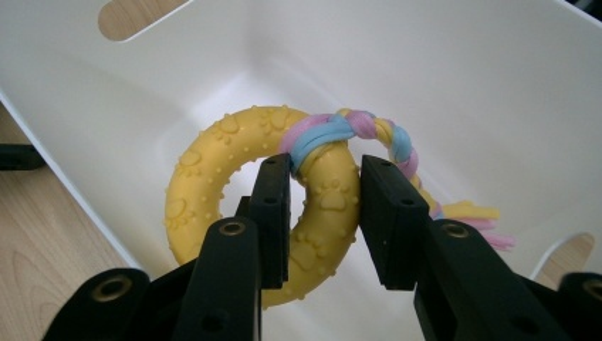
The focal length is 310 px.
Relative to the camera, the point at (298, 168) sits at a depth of 3.9 inches.
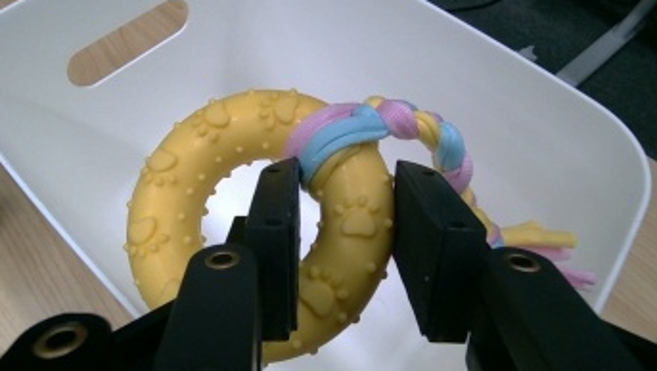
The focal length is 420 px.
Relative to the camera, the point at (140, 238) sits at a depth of 3.8 inches.
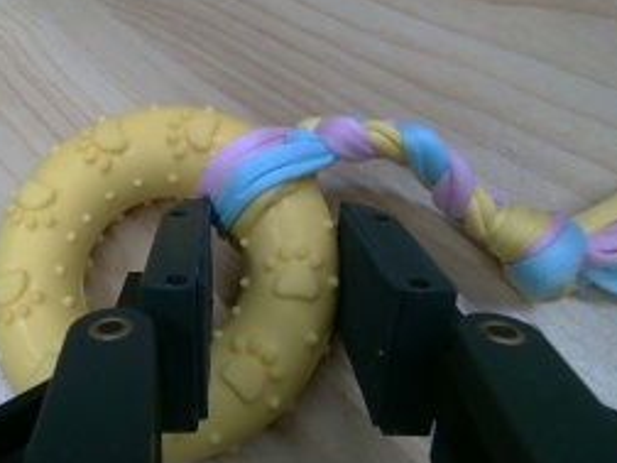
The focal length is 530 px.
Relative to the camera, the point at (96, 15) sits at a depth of 5.3 inches.
